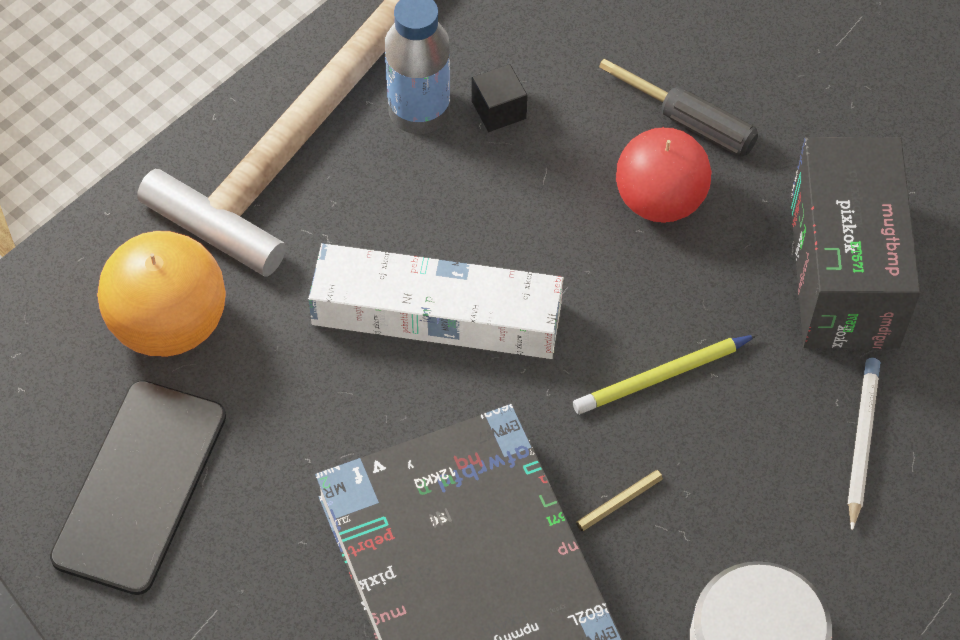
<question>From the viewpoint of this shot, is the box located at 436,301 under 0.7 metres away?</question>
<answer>No</answer>
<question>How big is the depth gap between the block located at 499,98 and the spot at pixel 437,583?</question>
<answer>0.19 metres</answer>
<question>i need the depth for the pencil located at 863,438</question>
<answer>1.34 metres</answer>
